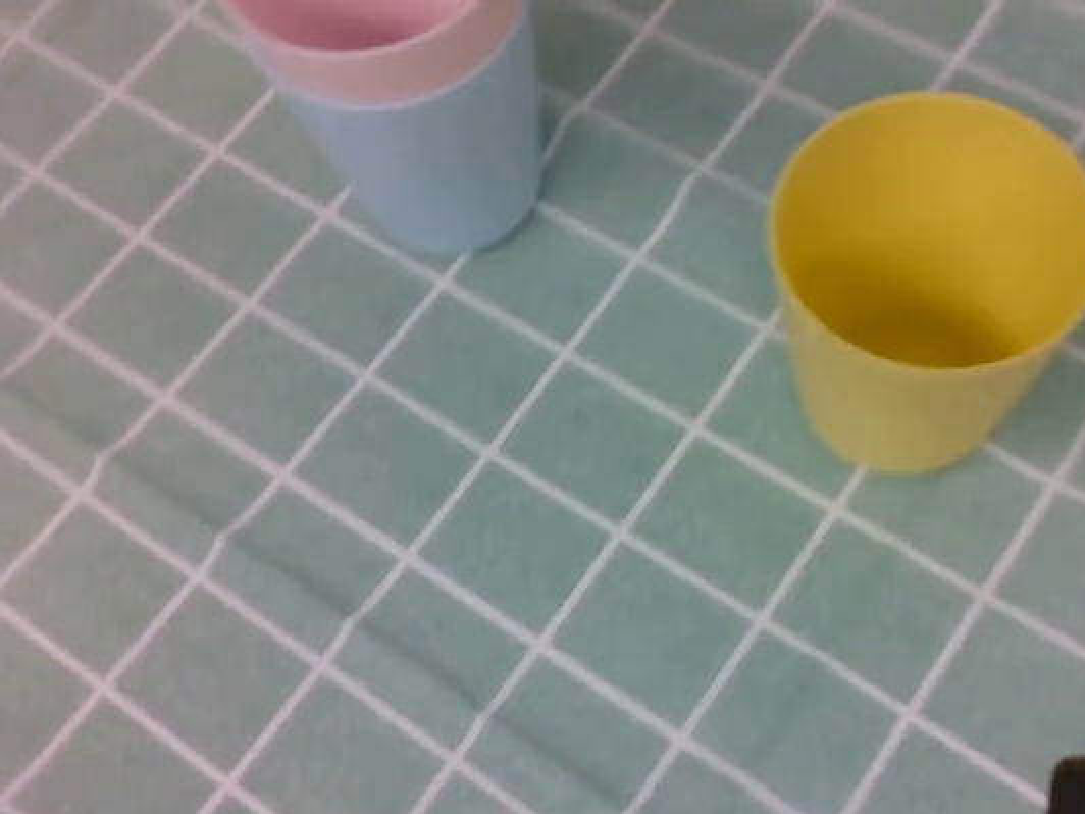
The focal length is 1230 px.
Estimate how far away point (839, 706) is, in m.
0.334
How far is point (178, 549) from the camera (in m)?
0.369
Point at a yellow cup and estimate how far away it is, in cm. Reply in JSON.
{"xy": [939, 288], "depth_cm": 35.0}
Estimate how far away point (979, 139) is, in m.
0.309
